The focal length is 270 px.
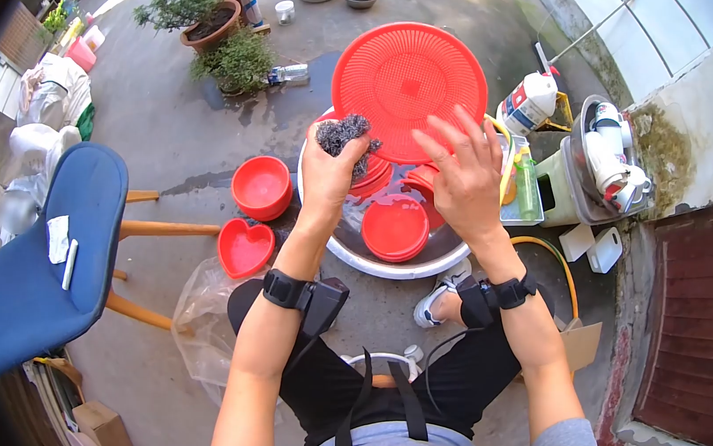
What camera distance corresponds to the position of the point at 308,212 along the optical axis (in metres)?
0.286

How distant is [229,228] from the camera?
753 mm

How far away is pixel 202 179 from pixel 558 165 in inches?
46.36

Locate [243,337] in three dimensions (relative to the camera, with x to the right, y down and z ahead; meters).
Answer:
(-0.135, 0.134, 0.281)

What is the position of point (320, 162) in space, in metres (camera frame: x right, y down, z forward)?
(-0.040, -0.067, 0.293)

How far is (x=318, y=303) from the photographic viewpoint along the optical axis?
287 mm

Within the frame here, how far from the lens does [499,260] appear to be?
0.931 ft

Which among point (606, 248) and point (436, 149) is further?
point (606, 248)

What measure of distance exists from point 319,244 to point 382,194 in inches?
17.20

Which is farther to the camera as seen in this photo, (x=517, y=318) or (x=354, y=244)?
(x=354, y=244)

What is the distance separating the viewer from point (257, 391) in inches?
9.66

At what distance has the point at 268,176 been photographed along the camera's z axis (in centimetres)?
78.2

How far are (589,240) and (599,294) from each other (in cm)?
24.9

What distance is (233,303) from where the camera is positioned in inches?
13.97

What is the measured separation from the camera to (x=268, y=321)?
280mm

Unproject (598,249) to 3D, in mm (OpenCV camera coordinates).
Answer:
(917, 108, 720)

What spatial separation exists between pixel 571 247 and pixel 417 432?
0.846 metres

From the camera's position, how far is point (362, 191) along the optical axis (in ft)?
2.321

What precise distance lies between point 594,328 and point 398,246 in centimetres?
70.3

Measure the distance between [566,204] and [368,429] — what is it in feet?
2.592
